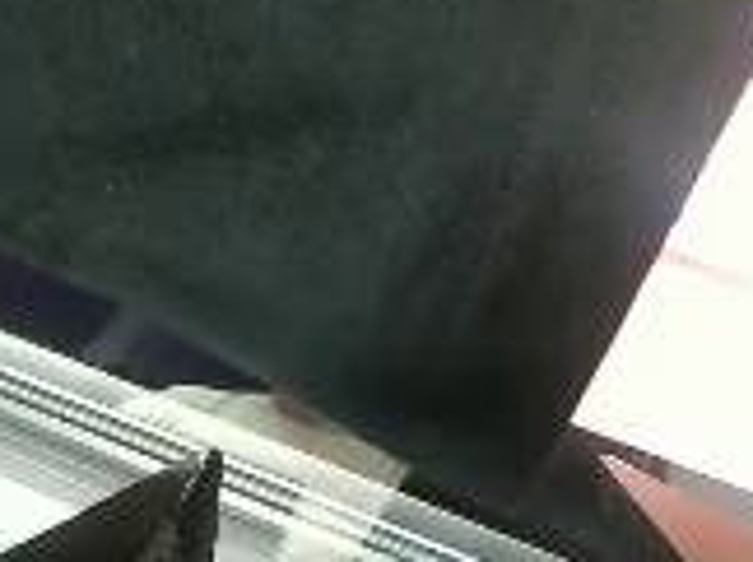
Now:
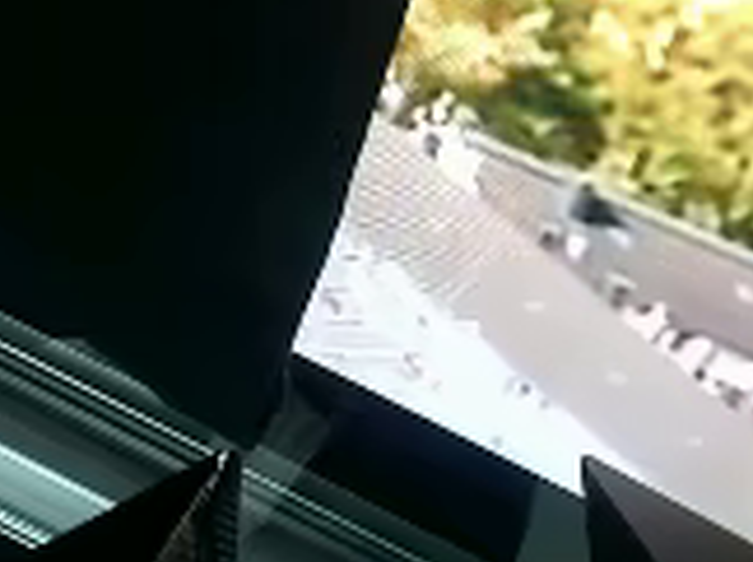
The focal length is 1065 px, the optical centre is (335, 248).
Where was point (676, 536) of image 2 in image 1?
on the gripper
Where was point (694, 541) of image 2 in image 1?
on the gripper
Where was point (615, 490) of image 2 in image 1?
on the gripper
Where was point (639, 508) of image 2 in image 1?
on the gripper
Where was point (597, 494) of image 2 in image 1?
on the gripper
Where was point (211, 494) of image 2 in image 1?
on the gripper
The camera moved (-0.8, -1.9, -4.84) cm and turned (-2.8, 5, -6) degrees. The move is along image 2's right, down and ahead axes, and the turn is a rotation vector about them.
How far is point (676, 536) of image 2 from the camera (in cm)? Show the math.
Match in image 1: it moves with the camera, so can't triangulate
Estimated depth ≈ 15.1 cm
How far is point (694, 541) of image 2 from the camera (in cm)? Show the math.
Match in image 1: it moves with the camera, so can't triangulate
Estimated depth ≈ 14.9 cm
